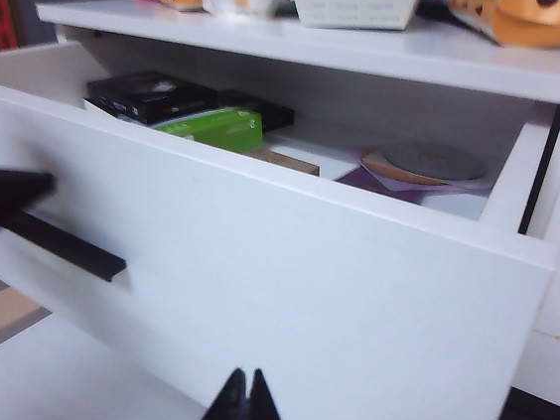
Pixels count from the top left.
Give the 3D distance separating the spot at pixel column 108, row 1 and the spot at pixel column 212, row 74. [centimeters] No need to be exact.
~17 cm
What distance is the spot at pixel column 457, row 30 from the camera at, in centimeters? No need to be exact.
~47 cm
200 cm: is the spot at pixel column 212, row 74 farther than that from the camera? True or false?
False
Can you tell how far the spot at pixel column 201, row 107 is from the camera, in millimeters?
~538 mm
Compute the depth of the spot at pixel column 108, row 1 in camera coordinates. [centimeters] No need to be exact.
~61 cm
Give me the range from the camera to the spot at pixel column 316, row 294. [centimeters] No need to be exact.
~21 cm
